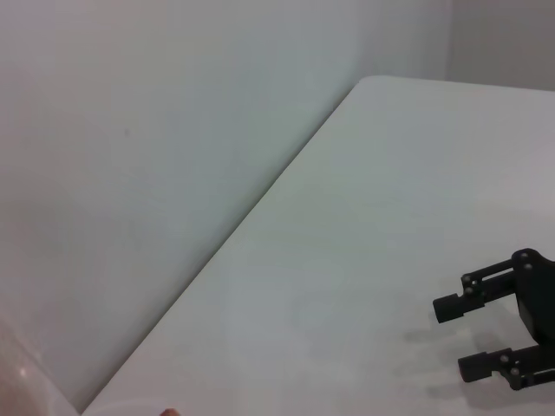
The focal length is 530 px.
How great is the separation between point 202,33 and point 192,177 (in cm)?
11.9

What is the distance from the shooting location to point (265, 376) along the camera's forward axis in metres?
0.398

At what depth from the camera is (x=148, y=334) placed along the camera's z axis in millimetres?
438

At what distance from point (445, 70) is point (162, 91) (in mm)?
900

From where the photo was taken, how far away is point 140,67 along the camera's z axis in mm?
371

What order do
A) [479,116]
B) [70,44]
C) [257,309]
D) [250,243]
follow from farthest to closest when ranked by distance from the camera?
[479,116], [250,243], [257,309], [70,44]

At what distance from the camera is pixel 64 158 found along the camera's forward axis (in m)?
0.332

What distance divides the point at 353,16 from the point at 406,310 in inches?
15.97

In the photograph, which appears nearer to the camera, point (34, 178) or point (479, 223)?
point (34, 178)

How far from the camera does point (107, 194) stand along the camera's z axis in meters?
0.372

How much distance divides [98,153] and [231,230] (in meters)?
0.207

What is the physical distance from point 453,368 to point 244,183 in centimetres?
26.4

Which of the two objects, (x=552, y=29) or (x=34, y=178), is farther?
(x=552, y=29)

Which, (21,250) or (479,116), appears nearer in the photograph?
(21,250)

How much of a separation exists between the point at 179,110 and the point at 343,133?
0.956 ft

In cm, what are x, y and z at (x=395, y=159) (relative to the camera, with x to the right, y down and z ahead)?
(14.1, -5.9, 60.3)

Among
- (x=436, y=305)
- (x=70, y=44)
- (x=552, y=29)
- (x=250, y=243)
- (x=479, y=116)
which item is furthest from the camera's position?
(x=552, y=29)

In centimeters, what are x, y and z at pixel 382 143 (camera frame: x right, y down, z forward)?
(13.3, -8.2, 63.3)

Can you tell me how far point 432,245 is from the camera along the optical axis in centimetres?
48.9

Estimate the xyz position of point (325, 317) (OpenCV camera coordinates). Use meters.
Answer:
(0.044, 0.088, 0.436)

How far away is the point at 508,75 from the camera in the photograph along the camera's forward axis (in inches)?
43.18

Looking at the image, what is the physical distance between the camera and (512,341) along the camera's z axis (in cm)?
40.1

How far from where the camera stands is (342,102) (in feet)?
2.357
